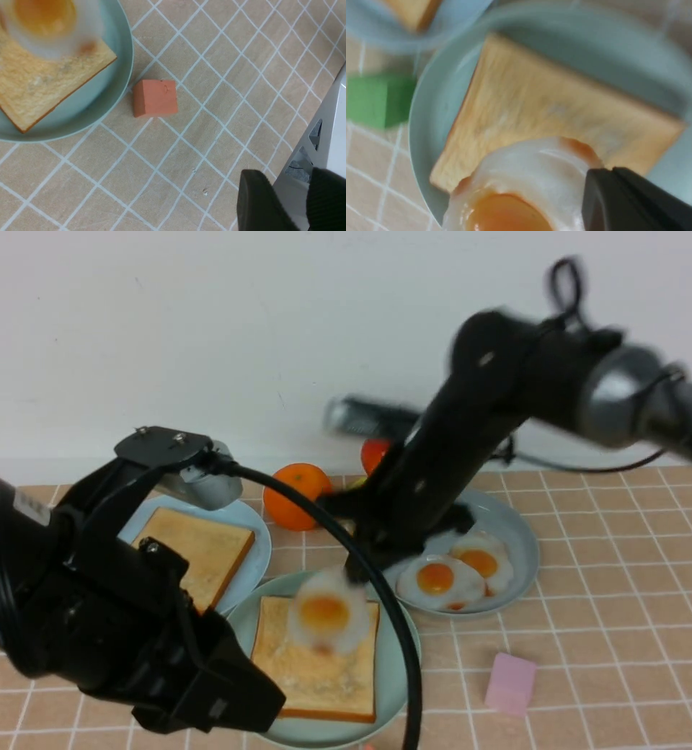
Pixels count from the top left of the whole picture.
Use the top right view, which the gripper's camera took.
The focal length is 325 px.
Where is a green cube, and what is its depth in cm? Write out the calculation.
Location: (378, 100)
Endpoints: (346, 98), (411, 102)
Size in the image = sqrt((411 - 346)**2 + (102 - 98)**2) = 65 px
Actual size ~ 4.6 cm
Distance from the camera = focal length * actual size / size in the image = 325 * 4.6 / 65 = 23.0 cm
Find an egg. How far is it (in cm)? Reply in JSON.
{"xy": [523, 188], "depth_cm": 12.7}
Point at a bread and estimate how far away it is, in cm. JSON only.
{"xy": [548, 109], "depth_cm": 19.3}
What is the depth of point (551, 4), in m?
0.20
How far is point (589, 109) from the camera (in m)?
0.18
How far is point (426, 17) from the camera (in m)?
0.23
